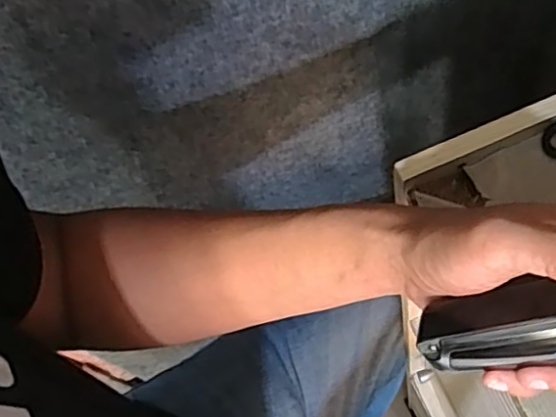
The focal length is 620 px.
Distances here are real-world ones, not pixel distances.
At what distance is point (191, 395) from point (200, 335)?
0.771 feet

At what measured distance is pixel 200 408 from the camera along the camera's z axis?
0.609 metres

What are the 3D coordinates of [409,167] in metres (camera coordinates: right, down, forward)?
(0.075, -0.023, 0.346)

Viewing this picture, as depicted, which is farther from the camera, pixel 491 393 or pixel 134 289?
pixel 491 393

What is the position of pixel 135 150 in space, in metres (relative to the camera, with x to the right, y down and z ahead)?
(-0.128, -0.051, 0.641)

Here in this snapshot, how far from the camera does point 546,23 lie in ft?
2.209

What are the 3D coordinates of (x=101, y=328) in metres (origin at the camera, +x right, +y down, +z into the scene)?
(-0.114, 0.082, 0.438)

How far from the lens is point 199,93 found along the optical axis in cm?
61.6

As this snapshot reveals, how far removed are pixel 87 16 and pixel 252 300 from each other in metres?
0.264

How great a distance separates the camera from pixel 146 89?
1.926 feet

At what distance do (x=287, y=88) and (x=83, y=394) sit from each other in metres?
0.388

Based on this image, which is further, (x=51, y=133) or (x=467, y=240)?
(x=51, y=133)

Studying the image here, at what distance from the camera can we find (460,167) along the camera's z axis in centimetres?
35.4

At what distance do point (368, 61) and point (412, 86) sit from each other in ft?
0.298

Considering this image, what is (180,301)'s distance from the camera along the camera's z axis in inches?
15.19

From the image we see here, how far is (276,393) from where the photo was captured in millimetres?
608

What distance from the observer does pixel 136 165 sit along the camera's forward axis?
0.657 m

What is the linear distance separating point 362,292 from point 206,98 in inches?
13.39

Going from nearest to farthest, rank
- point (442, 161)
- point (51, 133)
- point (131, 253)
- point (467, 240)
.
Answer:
point (467, 240) < point (442, 161) < point (131, 253) < point (51, 133)

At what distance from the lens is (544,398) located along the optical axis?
11.32 inches

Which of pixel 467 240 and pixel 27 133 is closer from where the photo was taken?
pixel 467 240

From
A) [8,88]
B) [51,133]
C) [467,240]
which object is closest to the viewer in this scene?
[467,240]

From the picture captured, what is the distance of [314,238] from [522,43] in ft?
1.610
